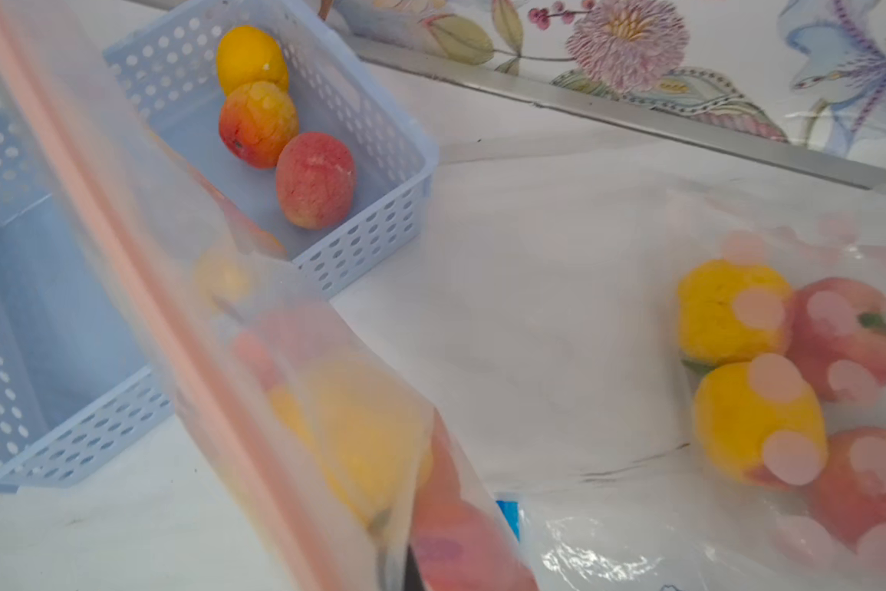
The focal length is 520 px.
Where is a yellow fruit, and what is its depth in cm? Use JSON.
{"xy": [250, 57], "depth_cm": 41.9}
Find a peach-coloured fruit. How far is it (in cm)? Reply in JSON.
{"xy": [316, 162], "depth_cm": 37.6}
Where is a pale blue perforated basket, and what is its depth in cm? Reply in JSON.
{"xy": [34, 383], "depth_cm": 38.6}
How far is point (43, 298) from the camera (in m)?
0.41
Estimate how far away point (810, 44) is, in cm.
38.4
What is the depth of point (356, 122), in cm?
41.5
